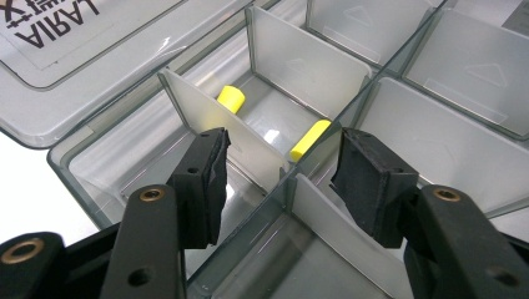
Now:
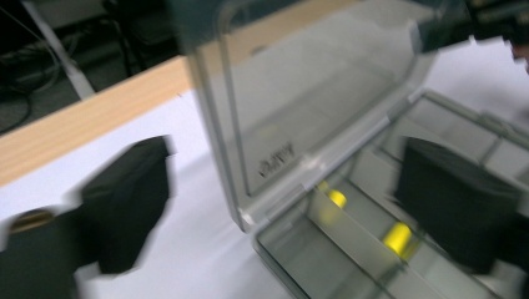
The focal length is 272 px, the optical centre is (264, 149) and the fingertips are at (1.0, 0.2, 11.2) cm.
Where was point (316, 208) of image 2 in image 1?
[191, 113]
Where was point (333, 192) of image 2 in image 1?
[225, 88]
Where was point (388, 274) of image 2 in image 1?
[282, 190]
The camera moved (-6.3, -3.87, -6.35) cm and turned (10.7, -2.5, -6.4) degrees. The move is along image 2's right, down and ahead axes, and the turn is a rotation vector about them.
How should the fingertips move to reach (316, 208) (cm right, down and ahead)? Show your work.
Match in image 1: (191, 113)
Lens distortion: small
Corrected for the turn = (191, 113) rotated by (-10.7, 2.5, 6.4) degrees = (206, 157)
Parallax in x = 206 - 316 = -110 px
Pixels from centre = 206 - 264 = -58 px
Depth = (focal length * move right - pixels from centre * move ahead) / parallax = (272 * (-6.3) - (-58) * (-6.35)) / (-110) = (-1713.6 - 368.3) / (-110) = -2081.9 / (-110) = 18.9 cm
Right of the camera = (x - centre x) * depth / focal length = (316 - 264) * 18.9 / 272 = 3.6 cm
Down from the camera = (y - centre y) * depth / focal length = (208 - 149) * 18.9 / 272 = 4.1 cm
From the fingertips = (right, down, depth) - fingertips = (3.6, 4.1, 18.9) - (1.0, 0.2, 11.2) = (2.6, 3.9, 7.7) cm
If I closed now, would that point be between the fingertips? no
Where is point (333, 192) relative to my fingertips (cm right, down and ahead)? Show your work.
Match in image 1: (225, 88)
Lens distortion: small
Corrected for the turn = (225, 88) rotated by (-10.7, 2.5, 6.4) degrees = (242, 137)
Parallax in x = 242 - 333 = -91 px
Pixels from centre = 242 - 264 = -22 px
Depth = (focal length * move right - pixels from centre * move ahead) / parallax = (272 * (-6.3) - (-22) * (-6.35)) / (-91) = (-1713.6 - 139.7) / (-91) = -1853.3 / (-91) = 20.4 cm
Right of the camera = (x - centre x) * depth / focal length = (333 - 264) * 20.4 / 272 = 5.2 cm
Down from the camera = (y - centre y) * depth / focal length = (192 - 149) * 20.4 / 272 = 3.2 cm
From the fingertips = (right, down, depth) - fingertips = (5.2, 3.2, 20.4) - (1.0, 0.2, 11.2) = (4.2, 3.0, 9.2) cm
If I closed now, would that point be between the fingertips? no
